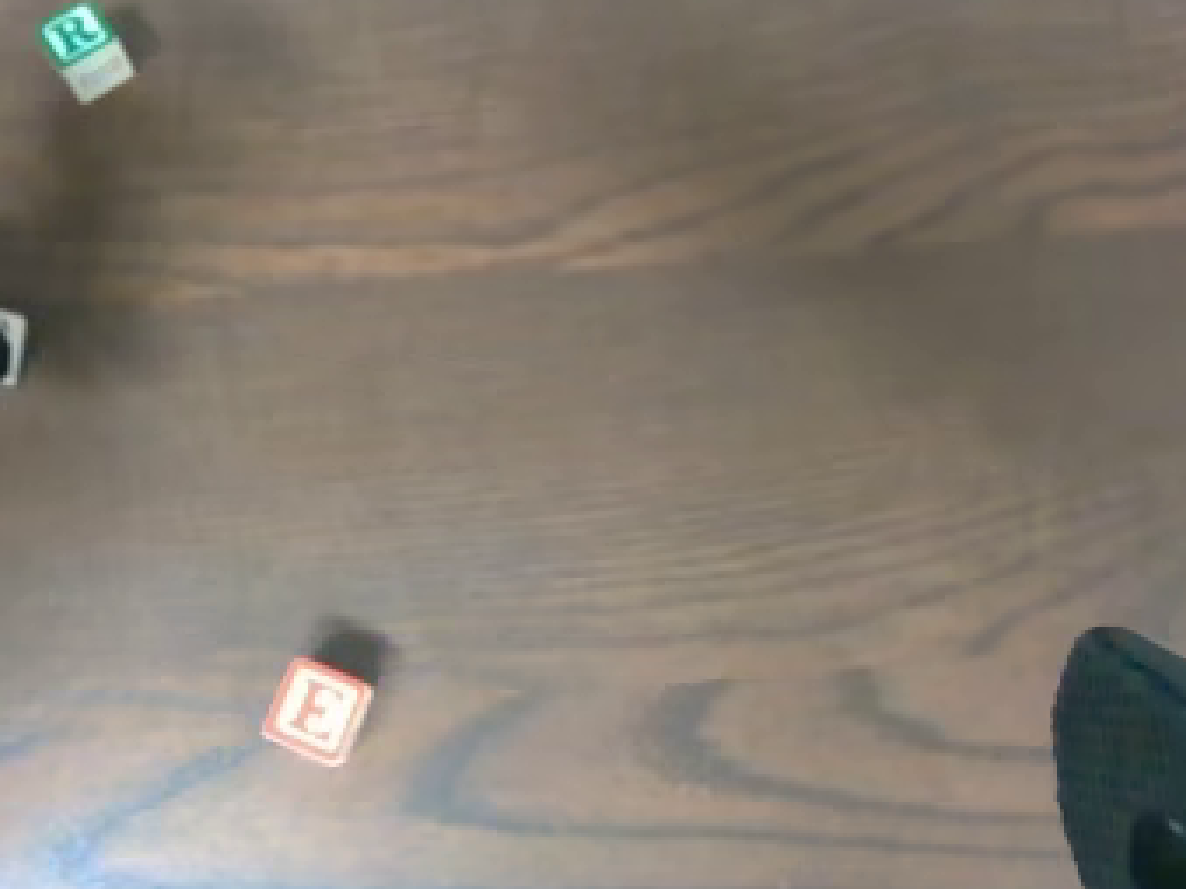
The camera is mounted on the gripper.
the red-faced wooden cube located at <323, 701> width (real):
3.2 centimetres
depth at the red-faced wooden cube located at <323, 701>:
41.9 centimetres
